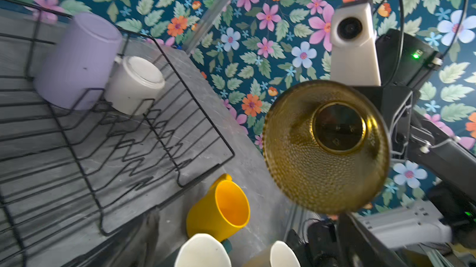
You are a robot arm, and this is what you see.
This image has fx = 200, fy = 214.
Were the photo printed and hung upside down on a wall, which of the lavender tumbler or the glossy yellow ceramic mug located at [219, 214] would be seen nearer the floor?
=> the lavender tumbler
If I put my fingers on the right side of the glossy yellow ceramic mug located at [219, 214], from the camera's view, are they between the glossy yellow ceramic mug located at [219, 214] and the lavender tumbler?
=> no
If the photo were rotated 180 degrees, would the lavender tumbler be to the left or right of the glossy yellow ceramic mug located at [219, 214]?
=> right
Relative to the gripper in the camera image, which side does the white mug located at [136, 84] occupy, left or right?
=> left
